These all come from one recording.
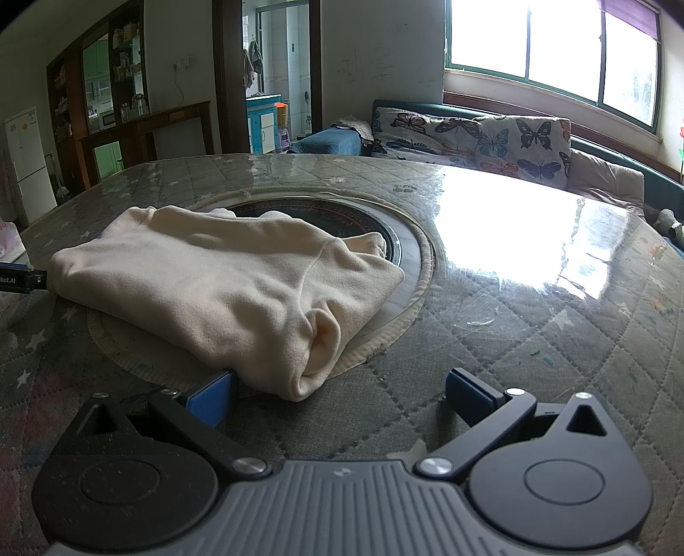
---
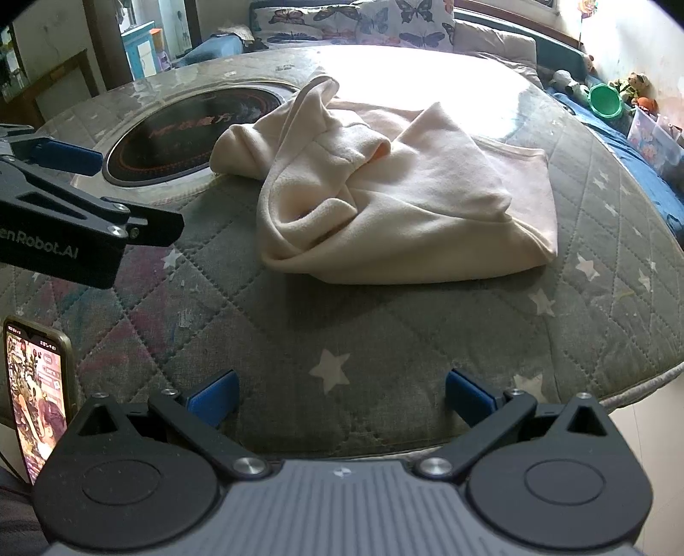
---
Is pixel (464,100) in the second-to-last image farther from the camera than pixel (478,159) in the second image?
Yes
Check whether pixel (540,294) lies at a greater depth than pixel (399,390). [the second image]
Yes
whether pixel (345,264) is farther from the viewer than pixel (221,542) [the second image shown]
Yes
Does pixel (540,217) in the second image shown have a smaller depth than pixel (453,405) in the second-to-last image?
No
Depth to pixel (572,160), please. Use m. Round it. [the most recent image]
Approx. 0.3m
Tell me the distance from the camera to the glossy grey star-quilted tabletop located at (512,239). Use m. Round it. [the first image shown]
Approx. 0.3m
